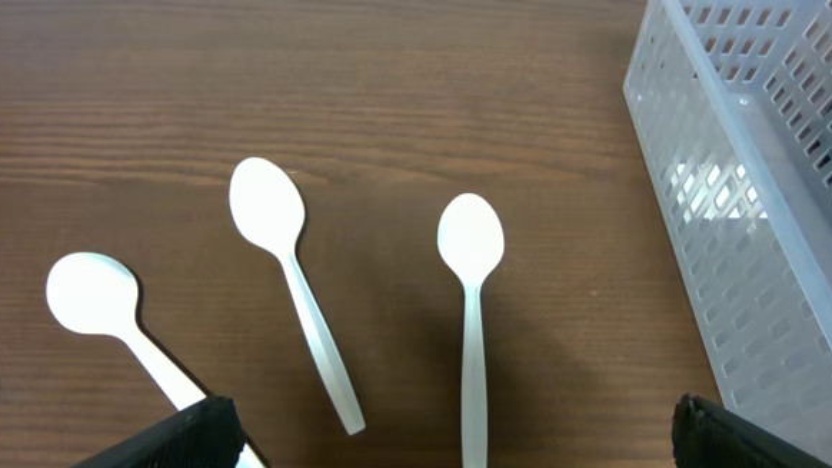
If the gripper were lined up over the white utensil @ x=471, y=236 but meant to reach the white spoon @ x=93, y=291, which way should it shift in the image, left or right?
Left.
If I want a cropped picture showing the white utensil @ x=471, y=236 without the white spoon @ x=93, y=291, should I cut from the right or left side?
Left.
